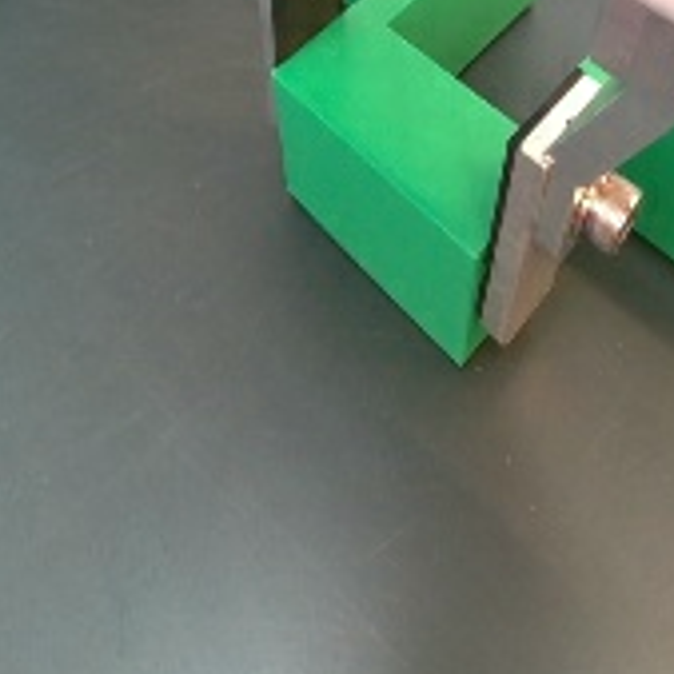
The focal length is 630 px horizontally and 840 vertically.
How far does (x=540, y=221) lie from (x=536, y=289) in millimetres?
21

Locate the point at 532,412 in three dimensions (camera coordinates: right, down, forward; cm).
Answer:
(4.3, 1.3, 13.7)

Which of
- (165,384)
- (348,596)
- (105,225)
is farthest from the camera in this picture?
(105,225)

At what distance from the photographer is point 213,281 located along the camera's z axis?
0.159m

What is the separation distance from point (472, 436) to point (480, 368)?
0.045 feet

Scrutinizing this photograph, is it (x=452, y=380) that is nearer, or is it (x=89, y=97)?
(x=452, y=380)

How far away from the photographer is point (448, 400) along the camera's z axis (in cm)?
14.0

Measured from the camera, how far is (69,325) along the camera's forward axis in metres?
0.156

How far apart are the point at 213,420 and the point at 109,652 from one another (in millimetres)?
40

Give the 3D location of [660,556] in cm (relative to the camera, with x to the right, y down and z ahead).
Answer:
(6.4, 3.3, 12.1)

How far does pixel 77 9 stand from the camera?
0.216 metres

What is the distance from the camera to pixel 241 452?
0.452 ft

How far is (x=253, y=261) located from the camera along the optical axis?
161 millimetres

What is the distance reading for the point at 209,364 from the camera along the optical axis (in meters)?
0.148

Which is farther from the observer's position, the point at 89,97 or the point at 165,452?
the point at 89,97

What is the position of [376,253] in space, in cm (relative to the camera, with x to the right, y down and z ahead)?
(1.0, -1.5, 15.3)

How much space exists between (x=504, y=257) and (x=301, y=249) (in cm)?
5.7

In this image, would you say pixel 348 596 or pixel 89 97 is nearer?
pixel 348 596

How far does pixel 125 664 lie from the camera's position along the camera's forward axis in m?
0.120

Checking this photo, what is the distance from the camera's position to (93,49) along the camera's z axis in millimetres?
205

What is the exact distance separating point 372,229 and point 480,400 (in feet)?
0.135

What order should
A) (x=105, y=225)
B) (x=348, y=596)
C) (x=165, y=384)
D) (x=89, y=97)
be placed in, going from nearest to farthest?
(x=348, y=596) < (x=165, y=384) < (x=105, y=225) < (x=89, y=97)

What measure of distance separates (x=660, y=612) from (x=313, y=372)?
0.080 meters
